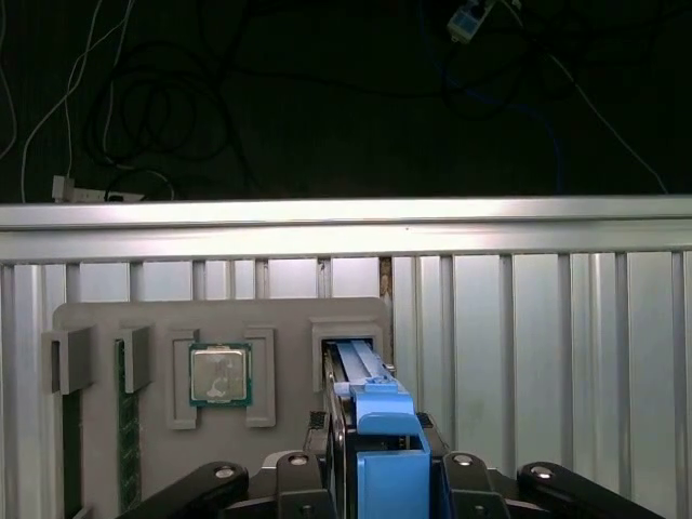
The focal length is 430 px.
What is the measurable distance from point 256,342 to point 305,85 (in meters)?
0.98

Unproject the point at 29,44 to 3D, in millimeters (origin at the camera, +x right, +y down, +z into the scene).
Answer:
(-809, -564, 1084)

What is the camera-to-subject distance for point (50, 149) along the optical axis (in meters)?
1.08

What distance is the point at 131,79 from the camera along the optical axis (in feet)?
3.56

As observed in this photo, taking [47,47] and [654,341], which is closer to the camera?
[654,341]

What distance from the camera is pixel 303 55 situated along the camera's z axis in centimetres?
109.7

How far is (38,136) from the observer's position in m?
1.08

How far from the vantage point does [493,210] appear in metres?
0.28

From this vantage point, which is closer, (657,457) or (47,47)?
(657,457)

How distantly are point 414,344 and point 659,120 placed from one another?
1.27 metres

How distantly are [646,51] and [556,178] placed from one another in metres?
0.43

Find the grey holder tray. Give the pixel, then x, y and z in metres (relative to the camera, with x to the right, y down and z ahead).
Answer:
(291, 323), at (-0.034, 0.036, 0.266)

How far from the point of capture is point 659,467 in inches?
11.29

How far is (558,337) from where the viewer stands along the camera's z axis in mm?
284

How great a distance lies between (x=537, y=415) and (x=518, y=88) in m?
1.07

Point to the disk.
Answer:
[361,369]

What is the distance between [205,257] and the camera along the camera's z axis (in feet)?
0.90

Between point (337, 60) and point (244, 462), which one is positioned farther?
point (337, 60)

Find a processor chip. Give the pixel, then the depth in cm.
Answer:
(222, 375), 25.2 cm

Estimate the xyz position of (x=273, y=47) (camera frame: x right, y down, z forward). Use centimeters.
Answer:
(-18.8, -56.2, 109.4)
